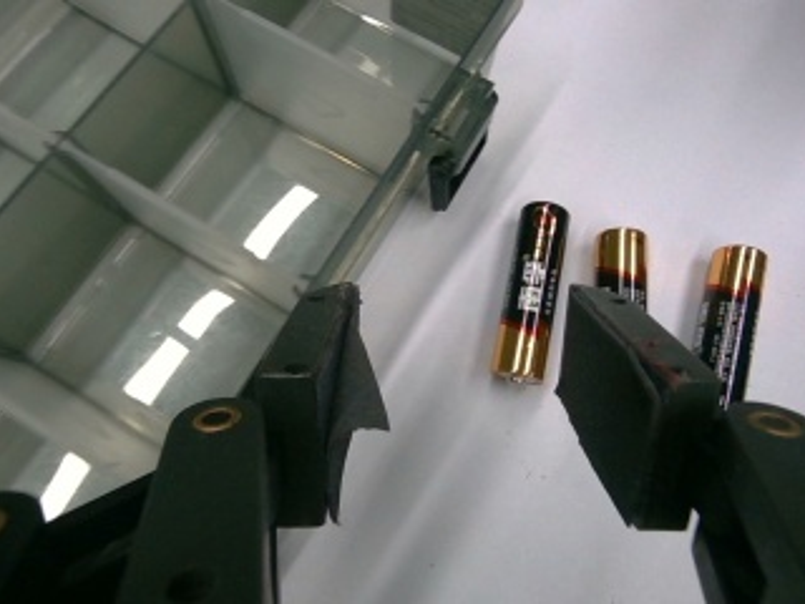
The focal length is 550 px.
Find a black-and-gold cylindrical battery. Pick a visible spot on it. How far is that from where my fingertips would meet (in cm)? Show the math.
Where the fingertips would meet: pixel (454, 338), depth ~ 11.4 cm
Black-and-gold cylindrical battery: pixel (519, 356), depth ~ 14.3 cm
Ahead = object depth - fingertip depth = 14.3 - 11.4 = 2.9 cm
Right of the fingertips ~ 2.0 cm
Down from the fingertips ~ 0.7 cm
Total distance = sqrt(ahead**2 + right**2 + down**2) = sqrt(2.9**2 + 2.0**2 + 0.7**2) = 3.6 cm
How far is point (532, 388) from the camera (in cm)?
15.2
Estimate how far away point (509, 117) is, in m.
0.175
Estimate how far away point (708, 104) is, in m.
0.181
